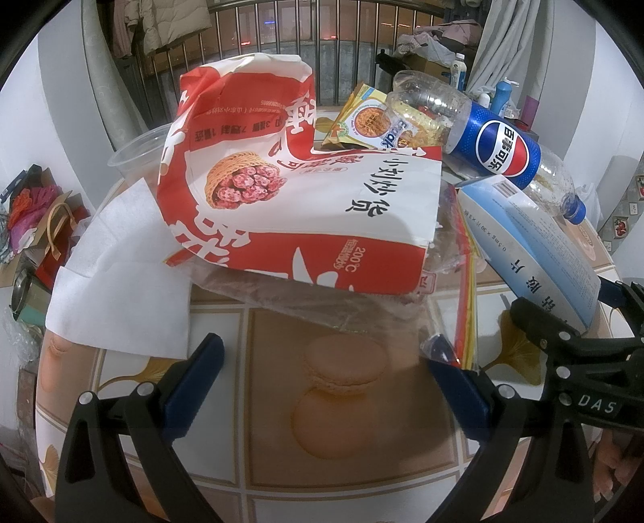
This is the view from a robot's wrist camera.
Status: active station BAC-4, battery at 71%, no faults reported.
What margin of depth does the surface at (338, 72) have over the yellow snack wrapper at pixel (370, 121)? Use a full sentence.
From the camera, the surface at (338, 72) is more distant than the yellow snack wrapper at pixel (370, 121) by 1291 mm.
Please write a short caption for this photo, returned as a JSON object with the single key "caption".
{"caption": "A cluttered table with snack packaging, a tissue and a plastic bottle, seen between two dark gripper jaws"}
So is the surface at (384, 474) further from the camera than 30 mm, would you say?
Yes
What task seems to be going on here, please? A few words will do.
Clearing up a cluttered table
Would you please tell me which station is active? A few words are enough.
Station BAC-4
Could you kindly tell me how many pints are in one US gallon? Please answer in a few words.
Eight pints
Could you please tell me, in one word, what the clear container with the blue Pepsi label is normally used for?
Drinking
